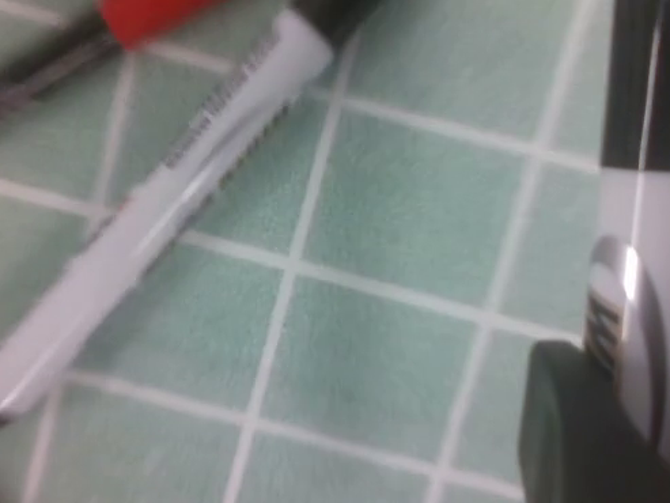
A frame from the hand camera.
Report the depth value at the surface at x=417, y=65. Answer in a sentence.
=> The surface at x=417, y=65 is at a depth of 19.6 centimeters.
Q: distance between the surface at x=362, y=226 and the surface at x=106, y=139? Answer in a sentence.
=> Between the surface at x=362, y=226 and the surface at x=106, y=139, the distance is 6.3 centimeters.
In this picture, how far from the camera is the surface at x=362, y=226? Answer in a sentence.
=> From the viewpoint of this photo, the surface at x=362, y=226 is 20.0 centimeters away.
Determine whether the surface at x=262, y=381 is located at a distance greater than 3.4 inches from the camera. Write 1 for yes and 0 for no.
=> 1
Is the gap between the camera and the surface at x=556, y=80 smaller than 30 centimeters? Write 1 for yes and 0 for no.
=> 1
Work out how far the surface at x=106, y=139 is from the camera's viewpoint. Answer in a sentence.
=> The distance between the lens and the surface at x=106, y=139 is 18.6 centimeters.
